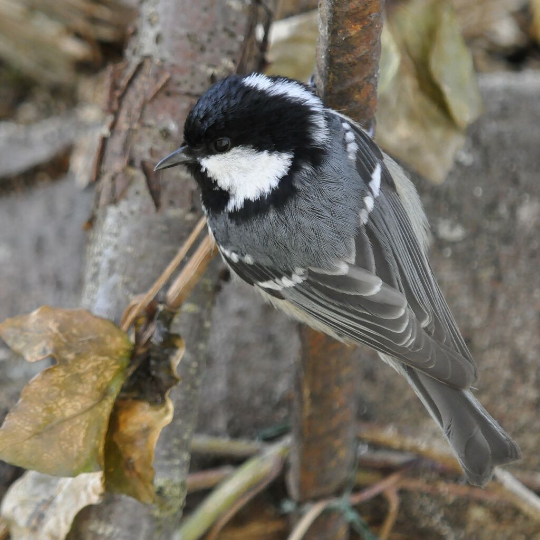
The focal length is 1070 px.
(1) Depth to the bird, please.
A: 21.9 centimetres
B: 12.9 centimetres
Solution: A: 21.9 centimetres
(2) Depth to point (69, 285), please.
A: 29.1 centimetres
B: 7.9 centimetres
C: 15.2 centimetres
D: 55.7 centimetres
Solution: A: 29.1 centimetres
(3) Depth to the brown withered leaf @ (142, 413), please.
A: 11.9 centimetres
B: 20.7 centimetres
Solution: B: 20.7 centimetres
